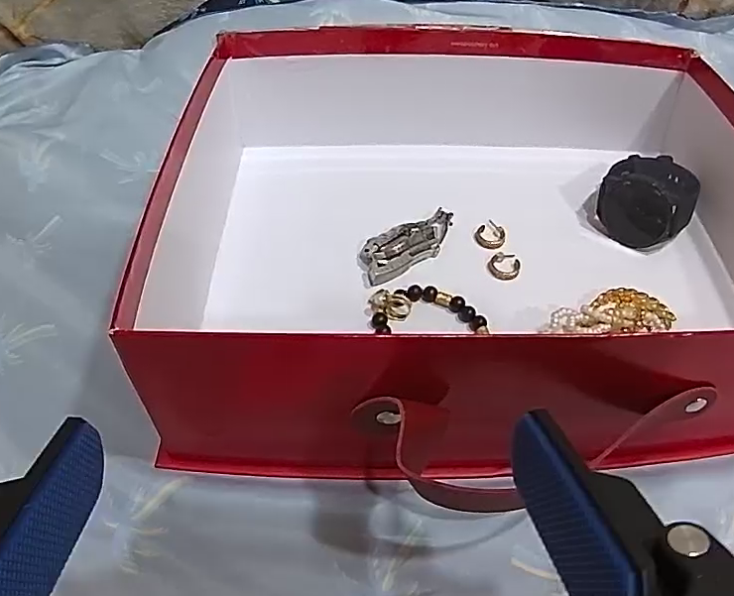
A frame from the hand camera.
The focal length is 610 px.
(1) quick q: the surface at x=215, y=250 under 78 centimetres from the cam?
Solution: Yes
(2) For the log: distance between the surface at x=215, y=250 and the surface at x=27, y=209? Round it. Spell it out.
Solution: Fifteen centimetres
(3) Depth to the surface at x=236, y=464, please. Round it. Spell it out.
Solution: Twenty-five centimetres
